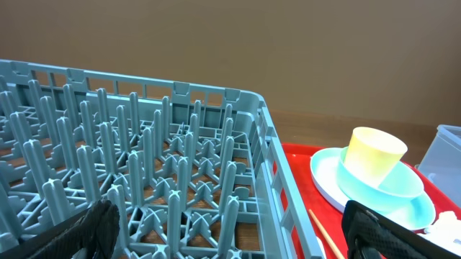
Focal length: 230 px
**Question:** To be centred horizontally in the shot, must the blue plate at 415,216 move to the right or to the left?
**Answer:** left

**Question:** Pick the blue plate at 415,216 as your reference: is the wooden chopstick at 330,241 to the left or to the right in the frame?
**Answer:** left

**Question:** Relative to the blue plate at 415,216, how far left/right, up/down and forward/back is the cup at 377,150, using the camera's directions? Report lengths in cm.
**Answer:** 5.2 cm left; 9.2 cm up; 0.5 cm forward

**Question:** Would the cup at 377,150 be narrow enough to fit between fingers spread 20 cm apart? Return a boolean.
**Answer:** true

**Question:** Vertical direction only, in the image: which way is the cup at 377,150 from the wooden chopstick at 330,241, up or down?
**Answer:** up

